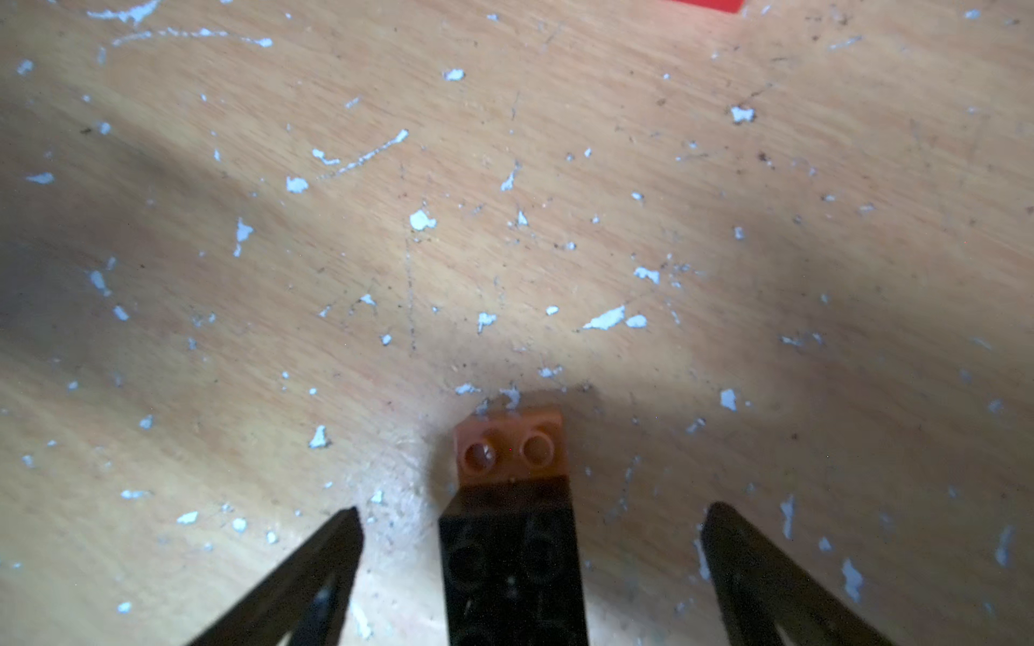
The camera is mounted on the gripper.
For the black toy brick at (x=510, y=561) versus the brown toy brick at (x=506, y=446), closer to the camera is the black toy brick.
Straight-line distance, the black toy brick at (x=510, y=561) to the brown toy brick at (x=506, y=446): 2.9 centimeters.
